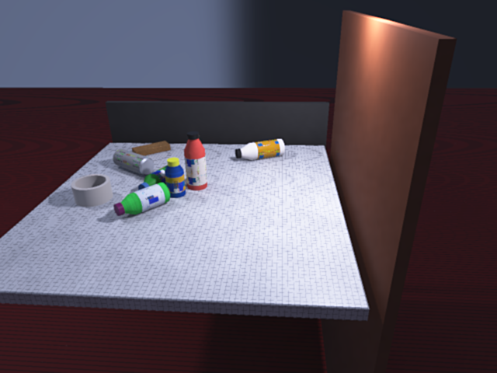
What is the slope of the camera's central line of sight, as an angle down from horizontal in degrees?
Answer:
27
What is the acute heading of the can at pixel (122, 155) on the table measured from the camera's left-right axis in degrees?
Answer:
37
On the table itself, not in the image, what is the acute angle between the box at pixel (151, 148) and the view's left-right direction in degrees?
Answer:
32
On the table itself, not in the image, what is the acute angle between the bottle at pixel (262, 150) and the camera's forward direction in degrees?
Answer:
71
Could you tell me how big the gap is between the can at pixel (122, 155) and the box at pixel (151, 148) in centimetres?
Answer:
4
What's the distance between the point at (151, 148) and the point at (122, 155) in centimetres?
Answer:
14
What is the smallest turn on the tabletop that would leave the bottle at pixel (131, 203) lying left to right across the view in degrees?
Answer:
43
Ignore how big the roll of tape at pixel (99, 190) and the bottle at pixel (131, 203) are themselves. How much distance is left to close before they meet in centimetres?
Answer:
8
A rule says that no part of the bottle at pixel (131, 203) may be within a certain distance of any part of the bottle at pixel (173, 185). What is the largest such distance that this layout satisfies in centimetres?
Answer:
2
